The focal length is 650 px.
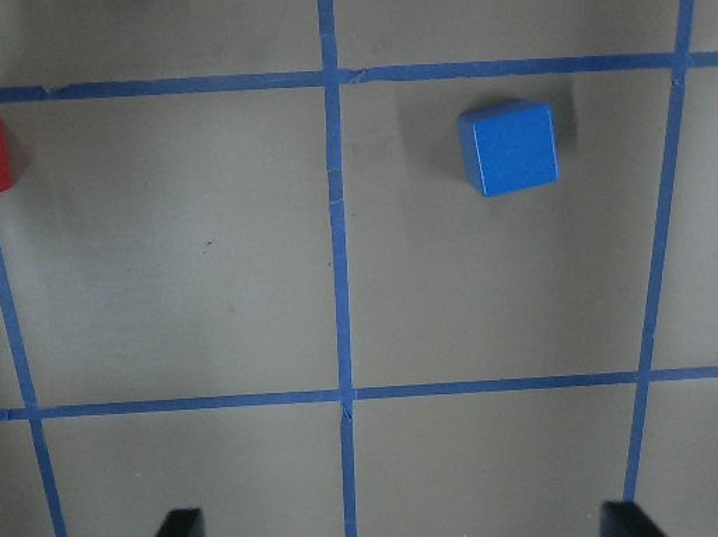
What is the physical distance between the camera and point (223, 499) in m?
0.535

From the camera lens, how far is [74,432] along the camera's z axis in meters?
0.509

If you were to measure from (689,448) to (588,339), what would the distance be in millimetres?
141

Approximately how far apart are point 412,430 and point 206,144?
0.893ft

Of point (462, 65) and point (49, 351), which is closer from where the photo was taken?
point (462, 65)

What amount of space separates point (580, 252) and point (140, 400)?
354 mm

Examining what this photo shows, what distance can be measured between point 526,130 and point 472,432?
0.251 meters

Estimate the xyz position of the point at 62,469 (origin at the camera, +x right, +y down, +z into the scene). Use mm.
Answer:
(-240, 162, 519)

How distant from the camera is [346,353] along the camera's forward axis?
0.500m

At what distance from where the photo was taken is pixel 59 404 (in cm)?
50.1

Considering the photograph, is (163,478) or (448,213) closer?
(448,213)

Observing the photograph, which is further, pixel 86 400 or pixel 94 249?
pixel 86 400

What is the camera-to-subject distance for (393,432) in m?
0.524

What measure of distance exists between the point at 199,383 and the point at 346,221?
172mm

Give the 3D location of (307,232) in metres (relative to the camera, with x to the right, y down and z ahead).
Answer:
(-0.037, -0.026, 0.470)

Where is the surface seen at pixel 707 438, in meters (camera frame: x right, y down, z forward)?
(0.290, 0.141, 0.541)

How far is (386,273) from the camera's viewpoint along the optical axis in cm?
48.2

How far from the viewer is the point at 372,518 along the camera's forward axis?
0.548 m

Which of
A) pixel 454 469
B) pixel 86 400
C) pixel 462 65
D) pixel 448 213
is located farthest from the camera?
pixel 454 469

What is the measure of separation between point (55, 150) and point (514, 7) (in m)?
0.321

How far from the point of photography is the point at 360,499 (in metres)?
0.541

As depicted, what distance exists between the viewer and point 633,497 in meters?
0.555

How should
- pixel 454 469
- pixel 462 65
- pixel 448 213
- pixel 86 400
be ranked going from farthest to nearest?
pixel 454 469 → pixel 86 400 → pixel 448 213 → pixel 462 65
